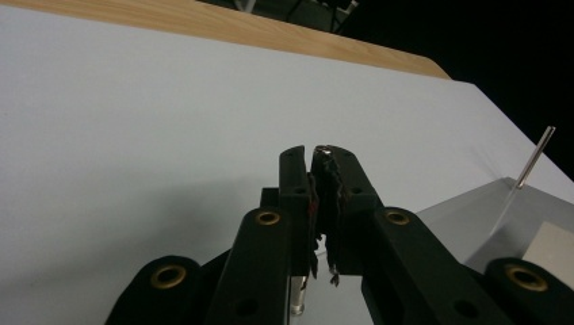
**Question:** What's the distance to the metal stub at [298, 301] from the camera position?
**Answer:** 10.1 cm.

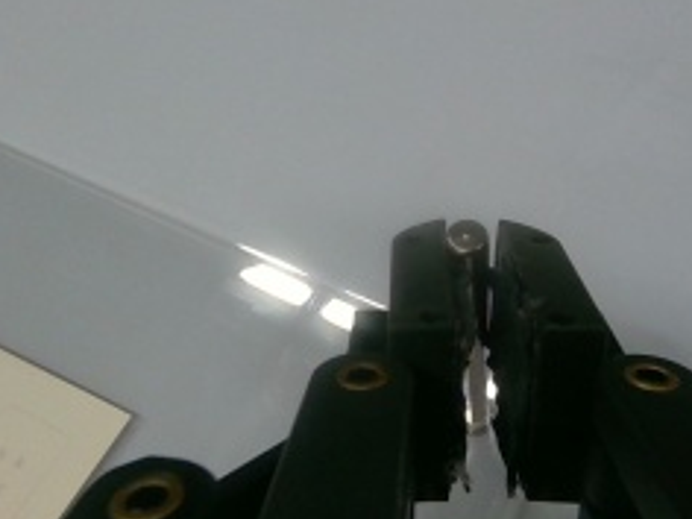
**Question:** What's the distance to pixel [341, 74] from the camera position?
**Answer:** 22.5 cm.

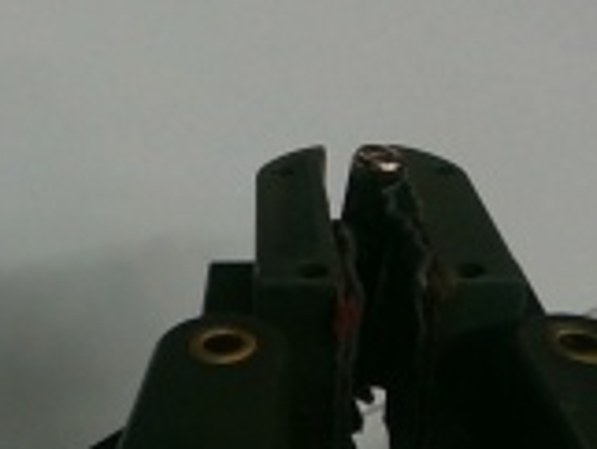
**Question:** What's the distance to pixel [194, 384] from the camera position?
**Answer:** 6.8 cm.

